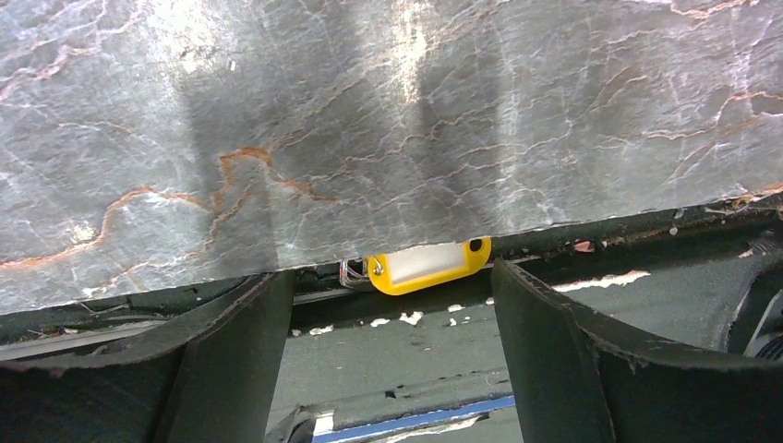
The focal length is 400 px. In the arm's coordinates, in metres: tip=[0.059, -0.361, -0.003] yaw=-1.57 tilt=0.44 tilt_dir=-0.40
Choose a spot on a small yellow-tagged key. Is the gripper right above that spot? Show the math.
Small yellow-tagged key: pixel (422, 267)
Spot straight below the gripper: (393, 272)
Error right in the image ~ 0.010 m
Error up in the image ~ 0.004 m
Image right, in the arm's axes = (cos(yaw), sin(yaw)) = (cos(-1.57), sin(-1.57)) = (0.001, -1.000)
Image up, in the arm's axes = (-sin(yaw), cos(yaw)) = (1.000, 0.001)
Move = error right * image right + error up * image up = 0.010 * (0.001, -1.000) + 0.004 * (1.000, 0.001) = (0.004, -0.010) m
Goal = tip + move = (0.059, -0.361) + (0.004, -0.010) = (0.063, -0.371) m
Distance to move = sqrt(0.004**2 + (-0.010)**2) = 0.011 m
Lined up (within 0.02 m)? 0.011 < 0.02, so yes
